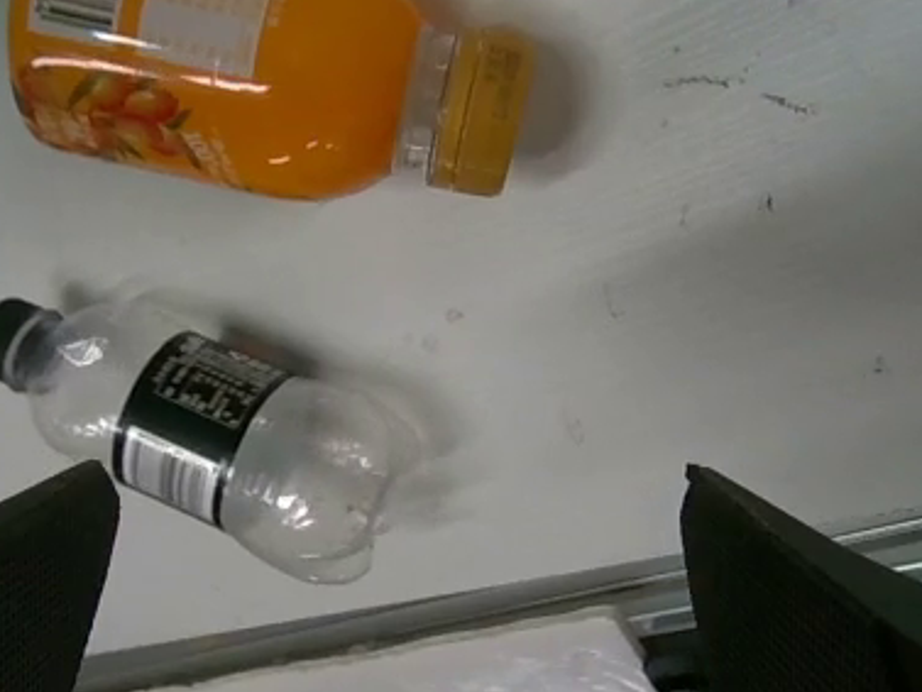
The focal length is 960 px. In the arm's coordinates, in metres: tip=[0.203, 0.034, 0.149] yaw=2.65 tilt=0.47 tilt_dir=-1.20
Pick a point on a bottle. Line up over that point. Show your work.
Bottle: at (187, 42)
Where the gripper would land: (601, 173)
Gap right in the image ≈ -0.079 m
Gap up in the image ≈ 0.042 m
Image right, in the arm's axes = (cos(yaw), sin(yaw)) = (cos(2.65), sin(2.65)) = (-0.882, 0.472)
Image up, in the arm's axes = (-sin(yaw), cos(yaw)) = (-0.472, -0.882)
Move = gap right × image right + gap up × image up = -0.079 × (-0.882, 0.472) + 0.042 × (-0.472, -0.882) = (0.050, -0.074) m
New position = tip + move = (0.203, 0.034) + (0.050, -0.074) = (0.253, -0.040) m
Distance to move = √(0.050² + (-0.074)²) = 0.089 m
Already lined up (within 0.02 m)? 0.089 ≥ 0.02, so no
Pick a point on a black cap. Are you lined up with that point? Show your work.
Black cap: at (3, 333)
Where the gripper would land: (601, 173)
Gap right in the image ≈ -0.189 m
Gap up in the image ≈ -0.072 m
Image right, in the arm's axes = (cos(yaw), sin(yaw)) = (cos(2.65), sin(2.65)) = (-0.882, 0.472)
Image up, in the arm's axes = (-sin(yaw), cos(yaw)) = (-0.472, -0.882)
Move = gap right × image right + gap up × image up = -0.189 × (-0.882, 0.472) + (-0.072) × (-0.472, -0.882) = (0.201, -0.026) m
New position = tip + move = (0.203, 0.034) + (0.201, -0.026) = (0.404, 0.008) m
Distance to move = √(0.201² + (-0.026)²) = 0.203 m
Lined up (within 0.02 m)? 0.203 ≥ 0.02, so no
